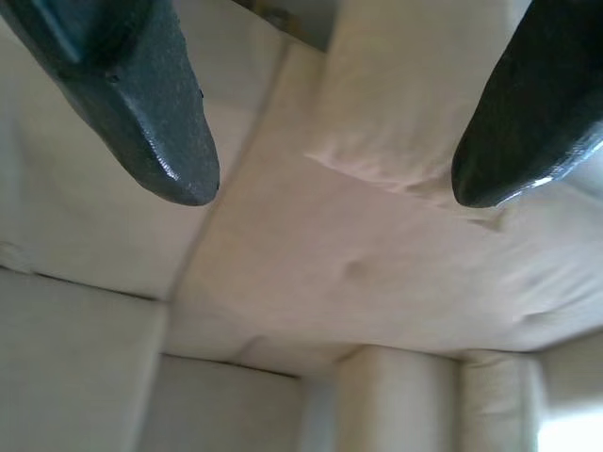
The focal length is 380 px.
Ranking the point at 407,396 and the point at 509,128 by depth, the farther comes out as the point at 407,396.
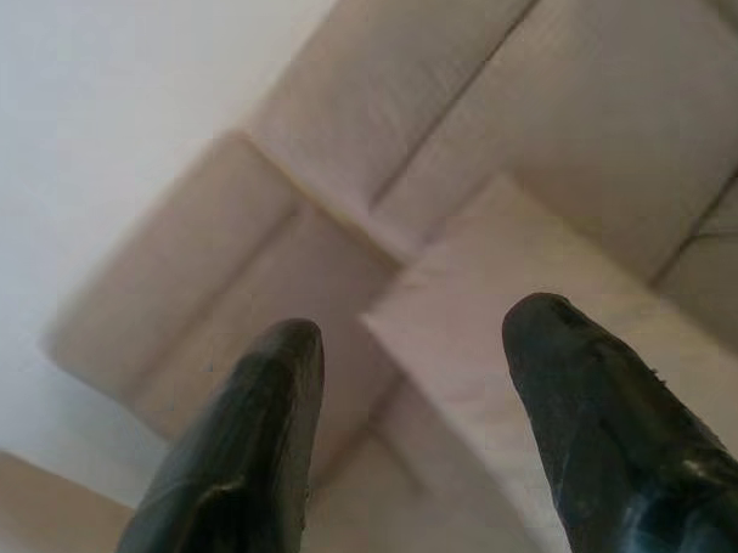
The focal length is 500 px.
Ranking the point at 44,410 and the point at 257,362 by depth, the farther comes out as the point at 44,410.
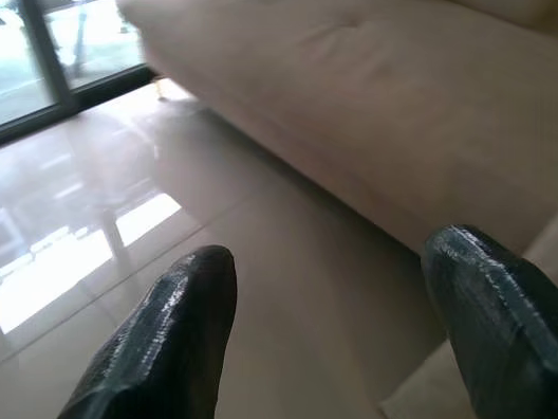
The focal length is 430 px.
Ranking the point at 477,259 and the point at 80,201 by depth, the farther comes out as the point at 80,201.
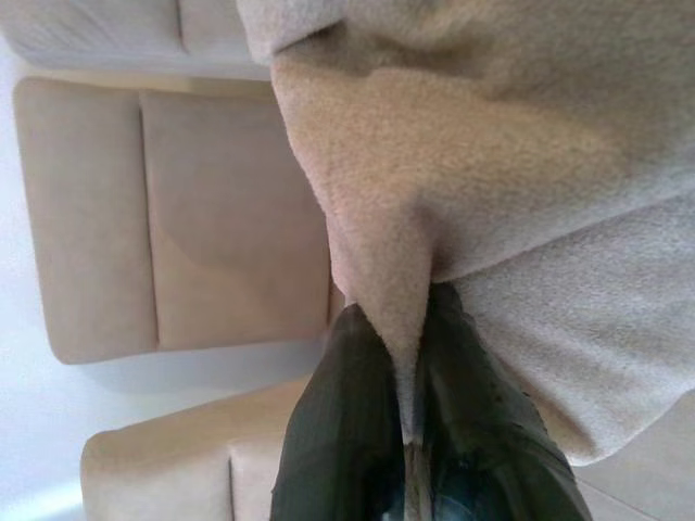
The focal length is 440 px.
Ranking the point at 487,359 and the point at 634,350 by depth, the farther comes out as the point at 634,350.
